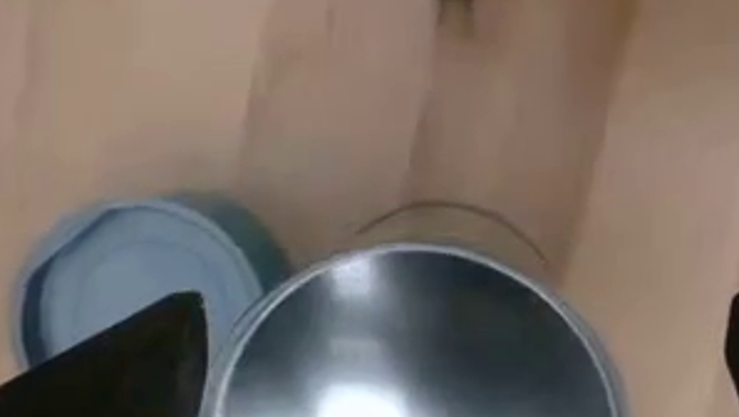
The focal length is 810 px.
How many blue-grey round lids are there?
Just one

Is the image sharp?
No, it's rather blurry

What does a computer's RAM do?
Temporarily holds data in use

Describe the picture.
A shiny, round metallic object and a round blue-grey item sit on a light wooden surface, with dark gripper parts at the edges.

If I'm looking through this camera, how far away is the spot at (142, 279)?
I'd say 7.9 inches.

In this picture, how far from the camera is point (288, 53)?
It's roughly 8.6 inches from the lens.

